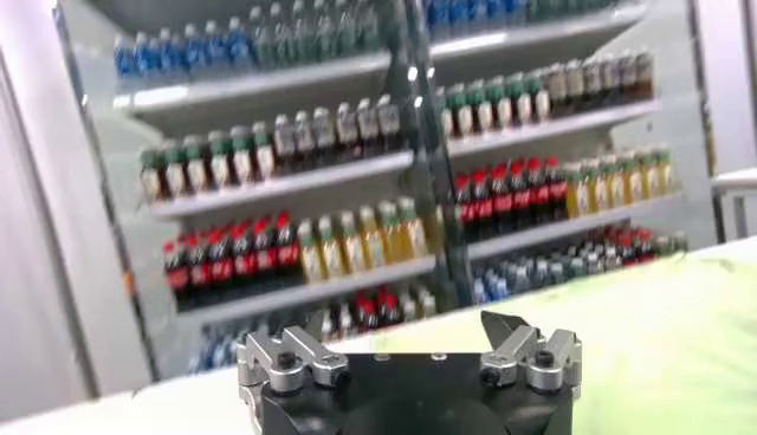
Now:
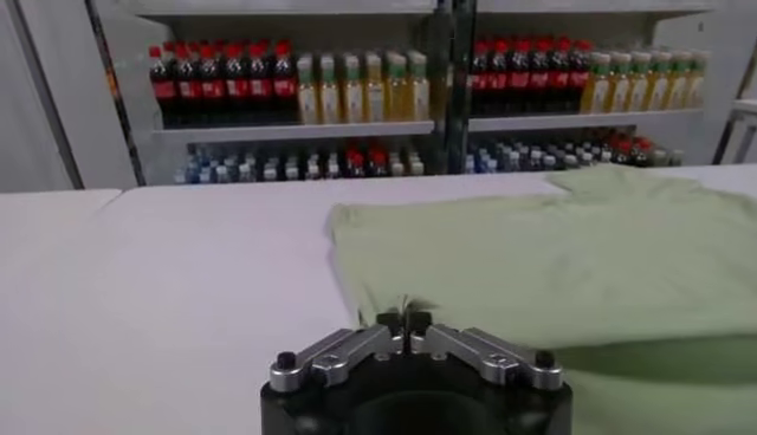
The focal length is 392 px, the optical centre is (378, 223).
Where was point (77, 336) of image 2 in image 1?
out of view
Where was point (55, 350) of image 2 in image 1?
out of view
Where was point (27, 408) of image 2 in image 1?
out of view
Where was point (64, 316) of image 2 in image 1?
out of view
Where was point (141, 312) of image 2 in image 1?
out of view
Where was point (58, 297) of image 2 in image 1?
out of view
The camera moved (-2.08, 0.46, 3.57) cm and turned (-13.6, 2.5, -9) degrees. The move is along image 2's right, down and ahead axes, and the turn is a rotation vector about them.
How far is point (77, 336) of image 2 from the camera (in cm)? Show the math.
Same point in image 1: out of view, so can't triangulate
Depth ≈ 30.9 cm
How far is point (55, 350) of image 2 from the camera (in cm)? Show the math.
Same point in image 1: out of view, so can't triangulate
Depth ≈ 29.6 cm
